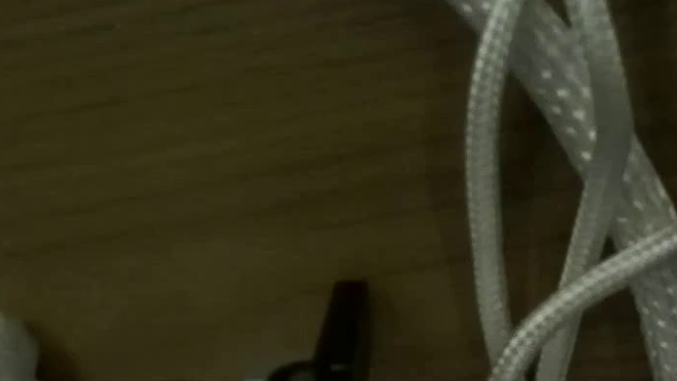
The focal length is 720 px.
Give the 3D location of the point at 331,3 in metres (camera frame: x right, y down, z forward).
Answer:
(-0.001, -0.035, 0.135)

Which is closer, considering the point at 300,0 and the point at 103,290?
the point at 300,0

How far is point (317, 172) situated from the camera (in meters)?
0.146

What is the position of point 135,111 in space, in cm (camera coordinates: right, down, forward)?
(-3.9, -1.5, 14.6)

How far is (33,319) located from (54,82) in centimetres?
5.2

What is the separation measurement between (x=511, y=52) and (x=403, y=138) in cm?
2.8

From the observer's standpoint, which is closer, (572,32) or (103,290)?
(572,32)

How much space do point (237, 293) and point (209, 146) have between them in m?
0.032

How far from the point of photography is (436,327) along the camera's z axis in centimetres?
15.3

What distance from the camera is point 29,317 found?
16.3 cm

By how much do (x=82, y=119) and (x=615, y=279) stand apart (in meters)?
0.109

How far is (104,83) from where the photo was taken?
0.145 metres

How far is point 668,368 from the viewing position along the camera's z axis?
0.140 metres

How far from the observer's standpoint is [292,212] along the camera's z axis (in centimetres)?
14.9

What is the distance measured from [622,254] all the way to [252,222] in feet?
0.246

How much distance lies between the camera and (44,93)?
147 millimetres

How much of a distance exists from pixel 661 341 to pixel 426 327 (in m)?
0.049

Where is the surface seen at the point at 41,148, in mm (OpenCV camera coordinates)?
(-58, -8, 151)

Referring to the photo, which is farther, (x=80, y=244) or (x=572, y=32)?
(x=80, y=244)

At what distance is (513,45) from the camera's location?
12.5 cm

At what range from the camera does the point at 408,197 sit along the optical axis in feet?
0.475
